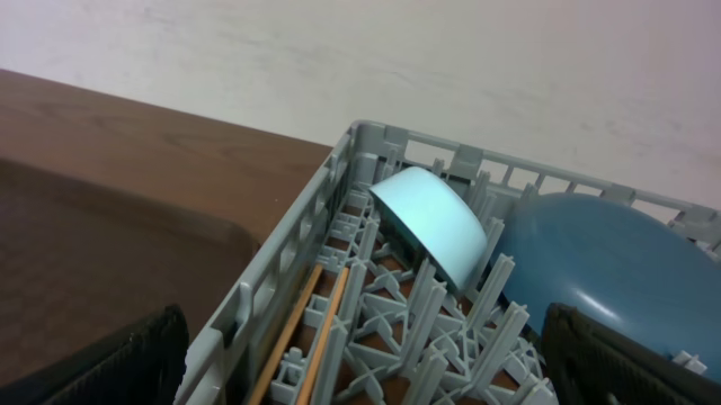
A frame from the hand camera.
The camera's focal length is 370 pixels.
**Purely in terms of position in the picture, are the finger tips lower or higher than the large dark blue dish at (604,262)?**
Lower.

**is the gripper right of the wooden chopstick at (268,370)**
Yes.

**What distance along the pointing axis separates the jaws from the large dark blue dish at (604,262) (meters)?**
~0.169 meters.

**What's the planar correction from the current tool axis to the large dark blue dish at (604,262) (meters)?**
Right by 0.193 meters, down by 0.092 meters.

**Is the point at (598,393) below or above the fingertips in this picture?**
Below.

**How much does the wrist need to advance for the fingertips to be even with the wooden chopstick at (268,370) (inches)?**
~3.9 inches.

